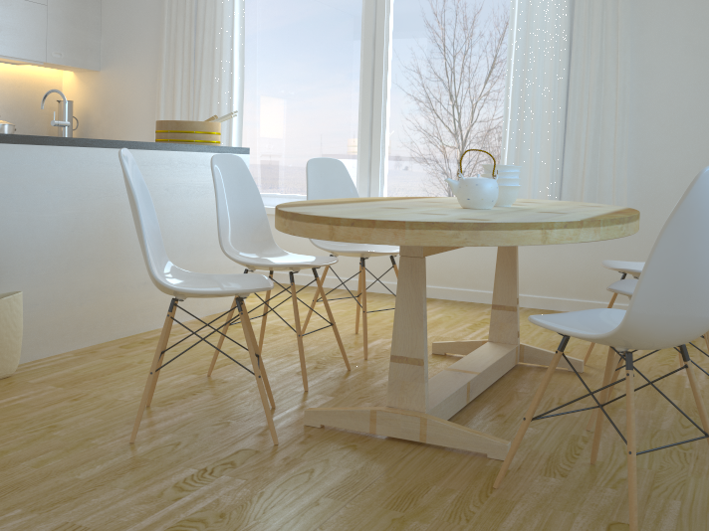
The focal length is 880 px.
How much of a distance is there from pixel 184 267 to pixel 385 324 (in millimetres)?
1134

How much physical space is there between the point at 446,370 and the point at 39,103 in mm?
4713

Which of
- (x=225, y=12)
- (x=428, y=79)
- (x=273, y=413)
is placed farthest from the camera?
(x=225, y=12)

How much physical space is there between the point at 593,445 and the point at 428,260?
10.7ft

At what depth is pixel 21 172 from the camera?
11.6 feet

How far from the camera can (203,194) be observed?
477 cm

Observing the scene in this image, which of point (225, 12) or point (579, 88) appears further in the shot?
point (225, 12)

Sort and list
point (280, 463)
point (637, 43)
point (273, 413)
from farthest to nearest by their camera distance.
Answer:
1. point (637, 43)
2. point (273, 413)
3. point (280, 463)

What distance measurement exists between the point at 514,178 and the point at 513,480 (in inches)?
48.6

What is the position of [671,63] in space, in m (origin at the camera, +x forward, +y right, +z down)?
(5.17, 1.85, -1.18)

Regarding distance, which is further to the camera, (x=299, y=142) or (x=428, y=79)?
(x=299, y=142)

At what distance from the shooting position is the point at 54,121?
374 cm

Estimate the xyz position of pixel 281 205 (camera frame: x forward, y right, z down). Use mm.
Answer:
(2919, -244, -201)

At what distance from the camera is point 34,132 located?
6.77m

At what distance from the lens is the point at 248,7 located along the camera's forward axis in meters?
6.36

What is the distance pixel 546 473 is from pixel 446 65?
3733 mm

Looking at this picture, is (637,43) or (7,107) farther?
(7,107)

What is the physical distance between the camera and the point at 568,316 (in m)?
2.49

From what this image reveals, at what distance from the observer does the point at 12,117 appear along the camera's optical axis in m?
6.54

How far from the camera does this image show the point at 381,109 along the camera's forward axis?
5.98 m

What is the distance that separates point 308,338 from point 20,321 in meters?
1.46

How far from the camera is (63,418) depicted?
9.57 ft

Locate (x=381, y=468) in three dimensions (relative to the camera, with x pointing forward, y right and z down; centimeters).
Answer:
(258, 8, 58)
